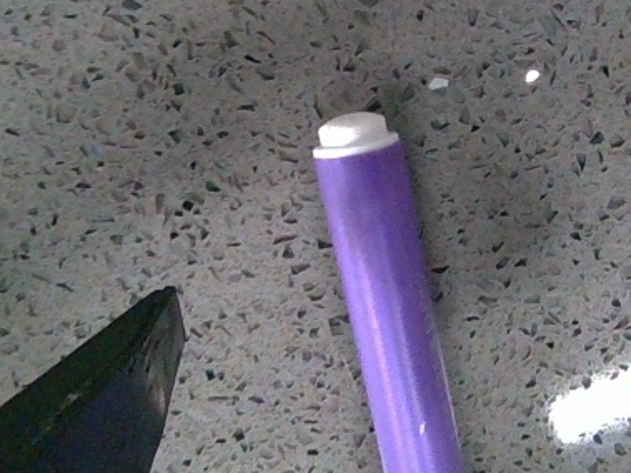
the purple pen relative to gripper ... 0.6 cm to the left / 1.4 cm down / 1.1 cm forward
